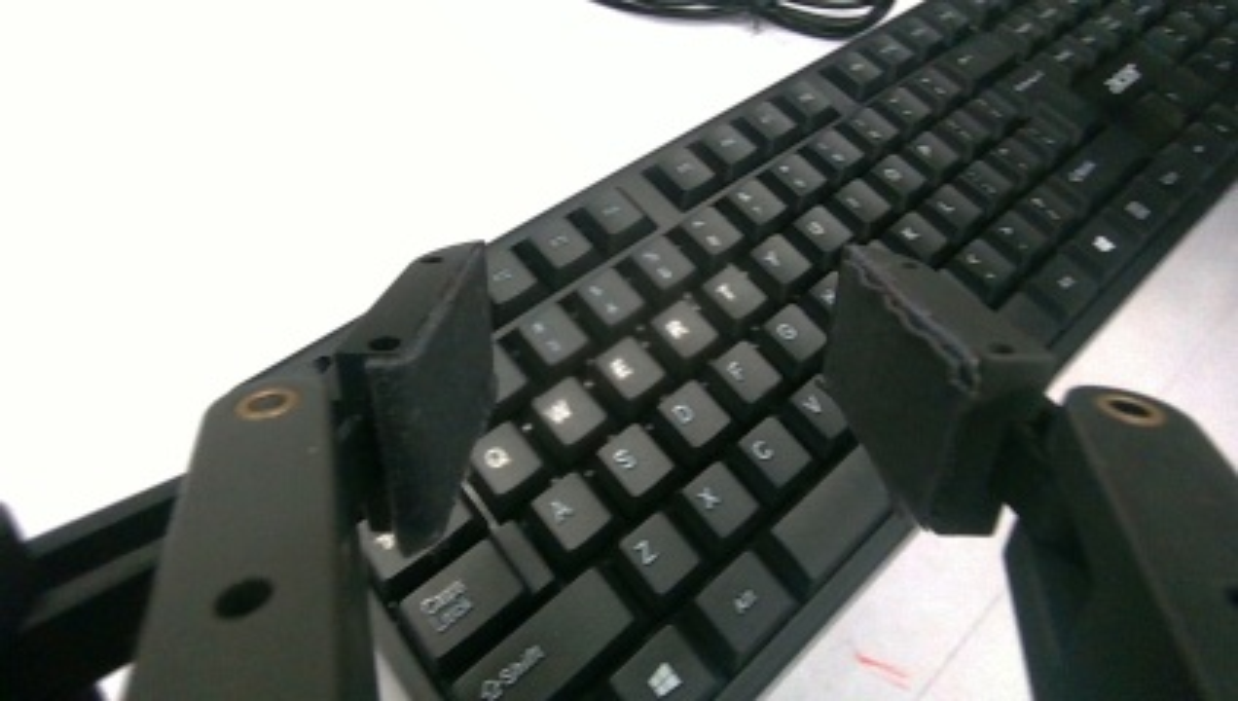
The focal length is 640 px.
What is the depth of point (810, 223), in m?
0.186
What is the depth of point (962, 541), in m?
0.165
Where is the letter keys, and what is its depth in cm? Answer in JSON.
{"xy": [629, 375], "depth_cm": 15.7}
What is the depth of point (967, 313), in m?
0.087
